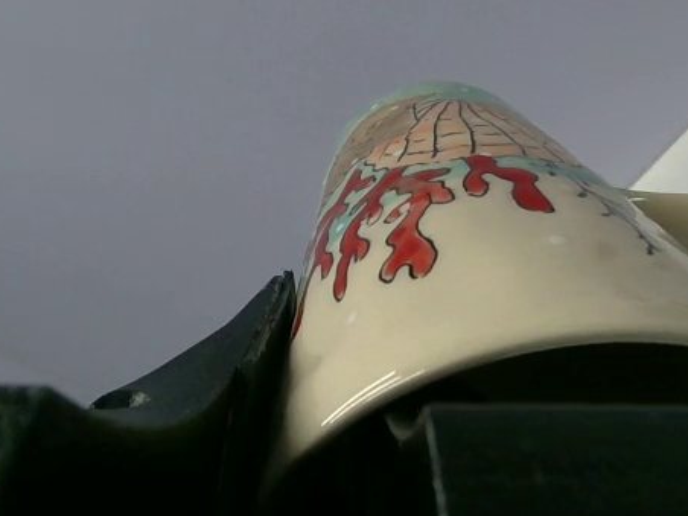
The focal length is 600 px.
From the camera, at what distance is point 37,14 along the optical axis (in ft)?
1.709

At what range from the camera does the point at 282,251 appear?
66.6cm

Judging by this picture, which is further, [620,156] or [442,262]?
[620,156]

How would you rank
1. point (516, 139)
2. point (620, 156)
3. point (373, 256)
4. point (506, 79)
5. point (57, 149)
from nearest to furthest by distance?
point (373, 256) → point (516, 139) → point (57, 149) → point (506, 79) → point (620, 156)

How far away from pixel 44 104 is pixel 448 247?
57.1 centimetres

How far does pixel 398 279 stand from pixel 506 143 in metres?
0.051

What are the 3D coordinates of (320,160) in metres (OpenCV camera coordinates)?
(-0.025, -0.105, 0.636)

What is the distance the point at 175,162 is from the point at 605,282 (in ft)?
1.887

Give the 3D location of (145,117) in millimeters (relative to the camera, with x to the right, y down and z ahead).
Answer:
(-196, -138, 578)

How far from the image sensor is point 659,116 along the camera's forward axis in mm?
697

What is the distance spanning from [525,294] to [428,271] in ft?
0.050

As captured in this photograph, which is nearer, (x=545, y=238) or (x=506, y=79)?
(x=545, y=238)

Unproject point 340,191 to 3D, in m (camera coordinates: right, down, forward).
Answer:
(-0.001, -0.016, 0.138)

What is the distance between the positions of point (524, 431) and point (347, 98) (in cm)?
60.9

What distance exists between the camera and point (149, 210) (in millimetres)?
618

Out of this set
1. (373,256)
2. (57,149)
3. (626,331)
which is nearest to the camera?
(626,331)

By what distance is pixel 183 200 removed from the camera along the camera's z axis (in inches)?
24.45

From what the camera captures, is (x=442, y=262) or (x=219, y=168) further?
(x=219, y=168)

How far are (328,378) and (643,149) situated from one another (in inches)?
29.06

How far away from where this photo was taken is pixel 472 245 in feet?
0.288

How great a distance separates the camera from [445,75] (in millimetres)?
629

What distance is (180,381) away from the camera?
85mm

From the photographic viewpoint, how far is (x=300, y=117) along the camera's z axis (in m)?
0.614
